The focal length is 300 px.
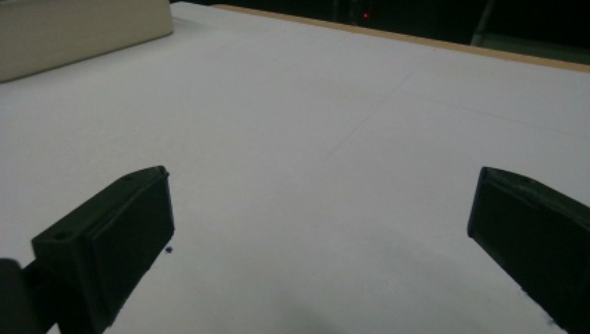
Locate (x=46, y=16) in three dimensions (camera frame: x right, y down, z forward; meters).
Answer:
(-0.263, -0.162, 0.320)

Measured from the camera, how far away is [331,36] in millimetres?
430

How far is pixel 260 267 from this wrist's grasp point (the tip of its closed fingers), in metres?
0.062

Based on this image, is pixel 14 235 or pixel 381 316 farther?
pixel 14 235

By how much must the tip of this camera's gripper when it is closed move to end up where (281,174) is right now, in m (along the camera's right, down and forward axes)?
(-0.017, -0.004, 0.091)

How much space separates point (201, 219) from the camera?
0.174 metres

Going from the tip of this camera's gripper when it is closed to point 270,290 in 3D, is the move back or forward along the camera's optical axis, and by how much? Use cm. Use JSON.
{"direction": "forward", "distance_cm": 2.9}

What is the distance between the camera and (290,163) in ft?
0.698

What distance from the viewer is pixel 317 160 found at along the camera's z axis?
21.4cm

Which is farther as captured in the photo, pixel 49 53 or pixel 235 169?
pixel 49 53

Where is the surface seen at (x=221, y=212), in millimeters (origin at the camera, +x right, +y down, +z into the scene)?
(-42, 26, 178)

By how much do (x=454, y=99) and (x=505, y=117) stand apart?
45mm

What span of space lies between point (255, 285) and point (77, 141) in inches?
7.66

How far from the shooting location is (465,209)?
7.06 inches

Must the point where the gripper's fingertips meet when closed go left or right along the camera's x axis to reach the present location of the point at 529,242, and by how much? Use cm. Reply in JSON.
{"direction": "right", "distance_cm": 4.8}

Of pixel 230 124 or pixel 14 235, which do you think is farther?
pixel 230 124

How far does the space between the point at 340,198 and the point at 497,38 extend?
160.4 cm

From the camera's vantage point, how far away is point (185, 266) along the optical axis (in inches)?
5.93

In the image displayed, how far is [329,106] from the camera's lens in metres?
0.274

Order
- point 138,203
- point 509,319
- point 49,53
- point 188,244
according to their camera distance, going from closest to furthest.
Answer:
point 138,203
point 509,319
point 188,244
point 49,53

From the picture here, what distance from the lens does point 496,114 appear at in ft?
0.863

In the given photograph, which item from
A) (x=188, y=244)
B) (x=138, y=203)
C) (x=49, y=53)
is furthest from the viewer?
(x=49, y=53)

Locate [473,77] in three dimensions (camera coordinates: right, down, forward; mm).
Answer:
(194, -98, 323)

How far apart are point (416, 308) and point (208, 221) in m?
0.115

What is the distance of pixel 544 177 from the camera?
0.659 feet

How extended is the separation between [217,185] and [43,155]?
14.1 centimetres

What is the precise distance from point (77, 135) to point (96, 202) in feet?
0.723
